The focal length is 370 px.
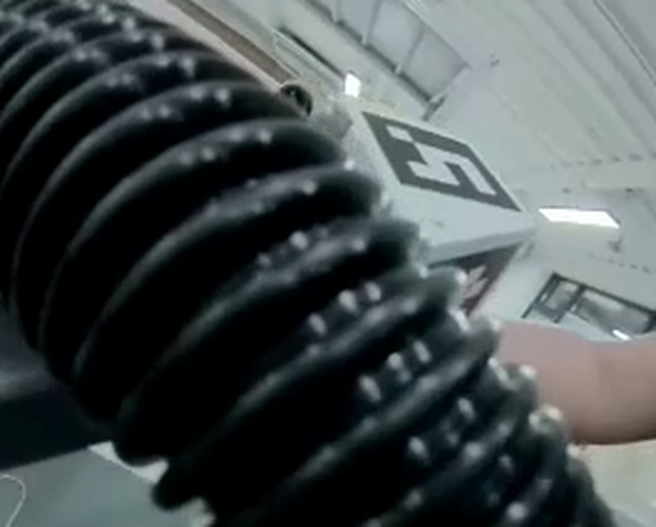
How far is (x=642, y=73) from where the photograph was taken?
1.451 metres

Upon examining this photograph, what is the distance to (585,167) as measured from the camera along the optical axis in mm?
2711

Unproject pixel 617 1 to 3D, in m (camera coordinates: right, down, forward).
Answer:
(1.157, -1.315, 1.229)

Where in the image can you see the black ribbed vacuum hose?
[279, 359]

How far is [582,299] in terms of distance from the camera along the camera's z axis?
3880 millimetres

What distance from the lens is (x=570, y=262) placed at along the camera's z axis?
4.083 metres

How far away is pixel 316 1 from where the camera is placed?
148.8 centimetres

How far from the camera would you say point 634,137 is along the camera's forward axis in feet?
6.342

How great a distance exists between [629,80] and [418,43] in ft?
4.760

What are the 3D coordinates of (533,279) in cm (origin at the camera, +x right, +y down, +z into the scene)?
(265.6, 17.0, 446.8)

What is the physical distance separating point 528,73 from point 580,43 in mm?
704

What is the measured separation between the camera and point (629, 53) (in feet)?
4.697

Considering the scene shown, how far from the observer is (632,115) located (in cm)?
178.0

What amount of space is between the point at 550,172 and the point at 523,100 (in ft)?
3.025
